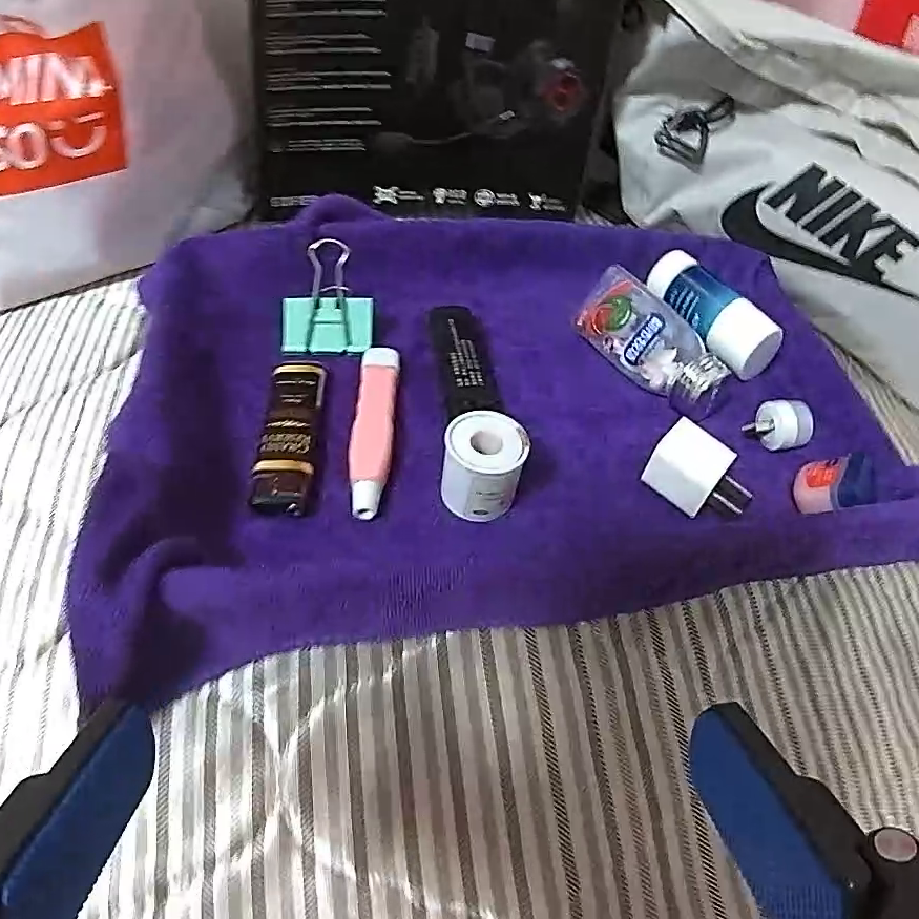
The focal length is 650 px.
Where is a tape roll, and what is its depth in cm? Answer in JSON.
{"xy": [486, 445], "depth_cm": 23.6}
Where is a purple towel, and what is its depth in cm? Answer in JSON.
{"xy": [189, 588], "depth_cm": 18.5}
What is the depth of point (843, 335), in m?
0.329
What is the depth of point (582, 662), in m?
0.219
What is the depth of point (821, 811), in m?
0.073
